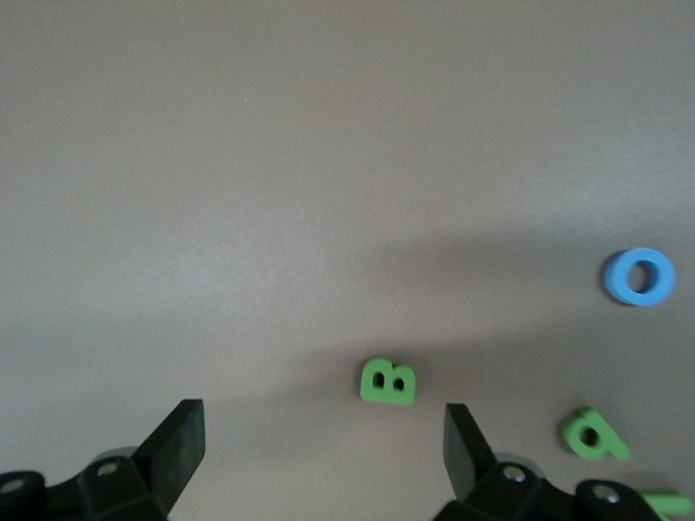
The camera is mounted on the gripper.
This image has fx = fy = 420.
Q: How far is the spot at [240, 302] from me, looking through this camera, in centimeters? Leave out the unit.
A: 26.6
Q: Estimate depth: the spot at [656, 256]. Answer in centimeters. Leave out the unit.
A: 23.6
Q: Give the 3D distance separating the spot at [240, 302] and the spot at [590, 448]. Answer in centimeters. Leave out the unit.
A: 22.5
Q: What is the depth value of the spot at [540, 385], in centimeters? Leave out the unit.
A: 25.5
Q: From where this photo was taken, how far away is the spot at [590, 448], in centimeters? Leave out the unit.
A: 24.0
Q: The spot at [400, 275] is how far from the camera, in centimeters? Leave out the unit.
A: 26.0
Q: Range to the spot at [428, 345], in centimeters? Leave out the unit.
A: 25.9
